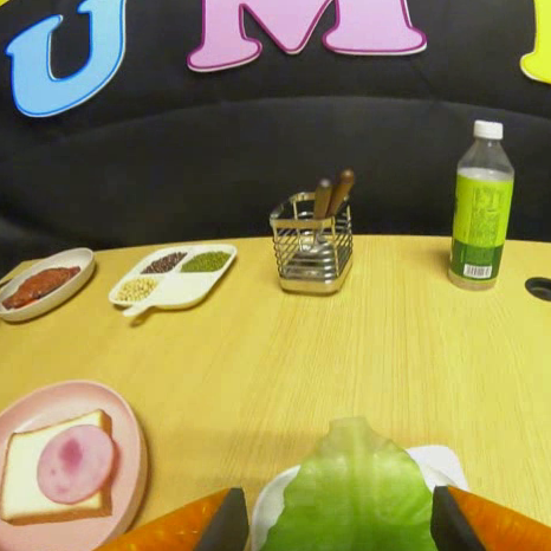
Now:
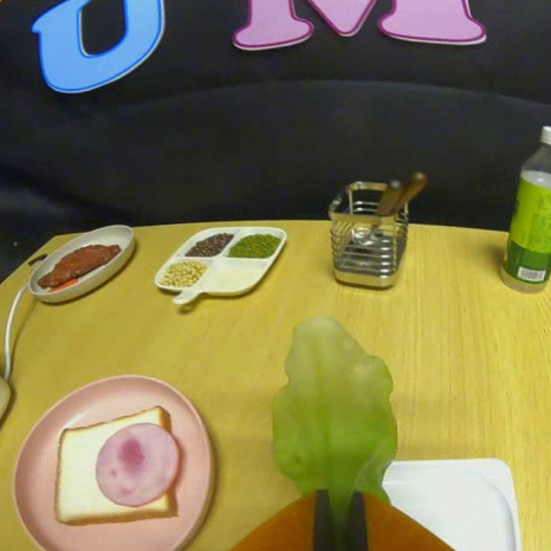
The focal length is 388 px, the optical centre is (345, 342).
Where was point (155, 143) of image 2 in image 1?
[115, 166]
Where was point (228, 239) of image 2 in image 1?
[181, 257]
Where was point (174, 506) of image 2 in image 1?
[107, 505]
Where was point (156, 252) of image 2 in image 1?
[113, 272]
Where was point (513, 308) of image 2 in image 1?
[461, 306]
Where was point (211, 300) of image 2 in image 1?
[160, 313]
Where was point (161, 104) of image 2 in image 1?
[120, 127]
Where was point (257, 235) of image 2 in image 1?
[208, 252]
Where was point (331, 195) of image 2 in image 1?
[274, 206]
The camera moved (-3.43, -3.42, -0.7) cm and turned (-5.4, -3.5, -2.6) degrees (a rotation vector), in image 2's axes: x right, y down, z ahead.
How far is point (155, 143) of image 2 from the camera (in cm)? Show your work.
Same point in image 1: (115, 166)
Lens distortion: too large to triangulate
Estimated depth ≈ 55.0 cm
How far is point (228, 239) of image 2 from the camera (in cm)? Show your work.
Same point in image 1: (181, 257)
Lens distortion: too large to triangulate
Estimated depth ≈ 55.4 cm
